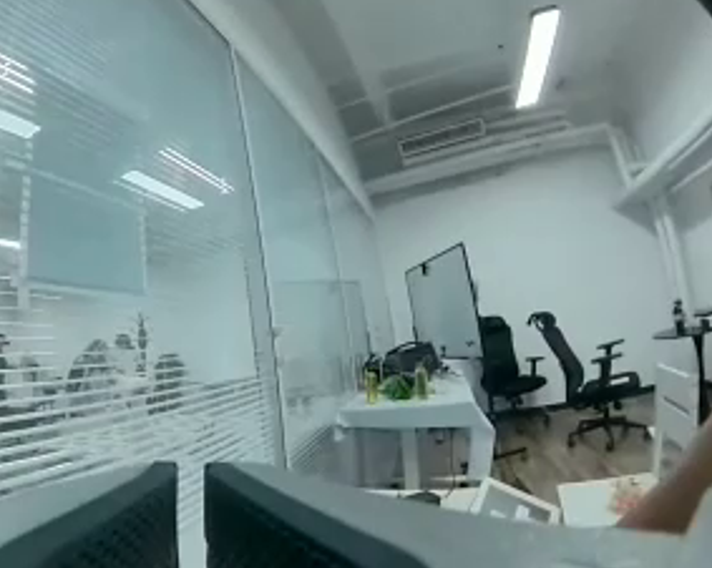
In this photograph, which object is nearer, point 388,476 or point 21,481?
point 21,481

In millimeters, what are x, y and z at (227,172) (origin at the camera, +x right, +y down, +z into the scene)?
(-388, -363, 1137)

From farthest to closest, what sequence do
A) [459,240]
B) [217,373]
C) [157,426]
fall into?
[459,240] > [217,373] > [157,426]

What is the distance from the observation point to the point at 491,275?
172.58 inches

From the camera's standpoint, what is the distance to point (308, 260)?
1.762 metres

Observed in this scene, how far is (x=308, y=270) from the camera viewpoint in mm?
1733

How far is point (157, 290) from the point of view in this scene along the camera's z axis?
736 millimetres

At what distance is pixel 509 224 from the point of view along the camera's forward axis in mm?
4366

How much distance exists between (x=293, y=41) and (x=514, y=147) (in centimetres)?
250.5

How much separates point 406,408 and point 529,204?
3.380 m

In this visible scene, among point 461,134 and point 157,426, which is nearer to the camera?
point 157,426

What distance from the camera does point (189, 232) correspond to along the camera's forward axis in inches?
34.91

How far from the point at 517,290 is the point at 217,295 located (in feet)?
13.004

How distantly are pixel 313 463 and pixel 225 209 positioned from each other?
1024 mm

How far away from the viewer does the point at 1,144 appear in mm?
390

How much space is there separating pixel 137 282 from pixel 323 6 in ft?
8.118

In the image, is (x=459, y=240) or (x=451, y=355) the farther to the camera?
(x=459, y=240)

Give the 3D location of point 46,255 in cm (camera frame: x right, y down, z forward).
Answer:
(-48.5, -4.9, 46.8)

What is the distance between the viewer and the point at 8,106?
403mm

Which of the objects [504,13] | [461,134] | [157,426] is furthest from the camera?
[461,134]

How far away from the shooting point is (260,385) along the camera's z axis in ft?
3.741

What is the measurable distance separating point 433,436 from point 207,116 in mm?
1791

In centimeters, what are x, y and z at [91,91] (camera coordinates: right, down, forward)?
(-50.8, -41.5, 59.8)
